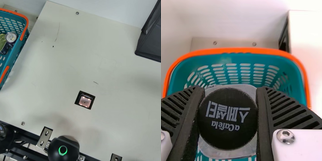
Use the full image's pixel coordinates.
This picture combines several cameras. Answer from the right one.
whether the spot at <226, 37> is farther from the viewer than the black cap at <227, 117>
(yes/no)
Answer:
Yes
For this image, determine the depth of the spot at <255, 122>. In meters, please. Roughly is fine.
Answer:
~0.10 m
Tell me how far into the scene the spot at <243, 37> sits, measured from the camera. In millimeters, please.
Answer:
~539 mm
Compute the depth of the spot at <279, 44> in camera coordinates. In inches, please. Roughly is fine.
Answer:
~20 in
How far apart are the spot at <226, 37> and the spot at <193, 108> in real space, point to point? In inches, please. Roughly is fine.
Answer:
~19 in
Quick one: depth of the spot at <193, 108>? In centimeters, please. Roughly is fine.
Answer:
~10 cm
